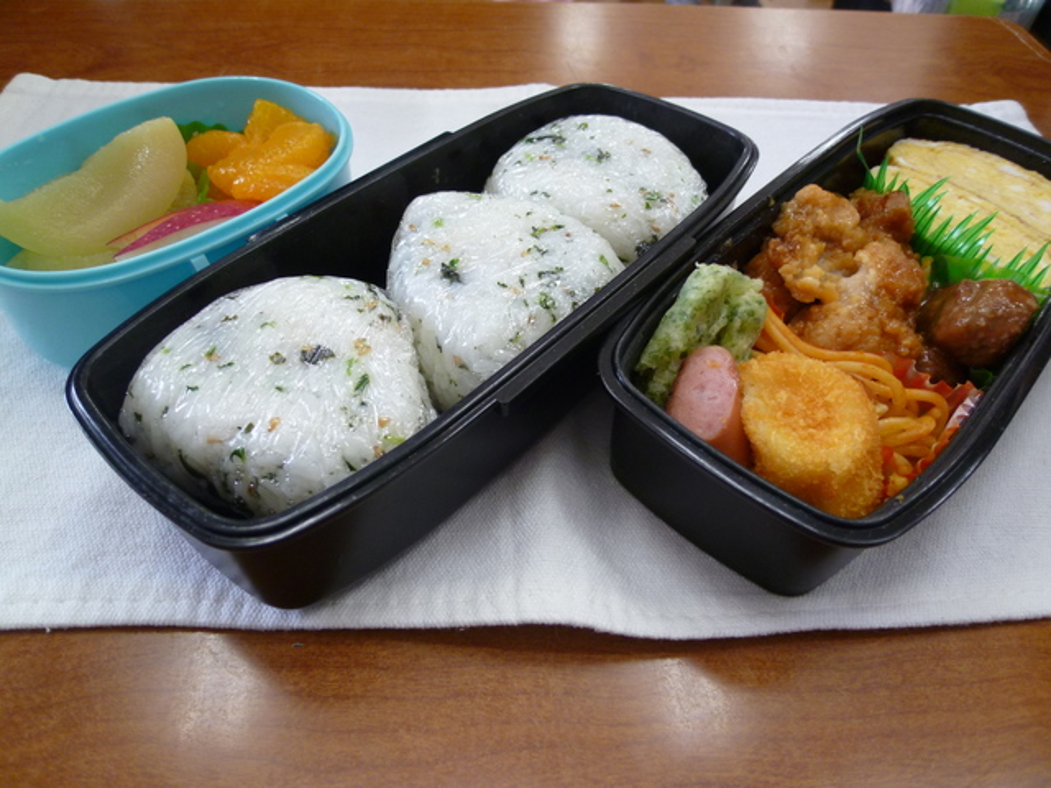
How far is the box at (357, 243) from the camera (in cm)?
21.9
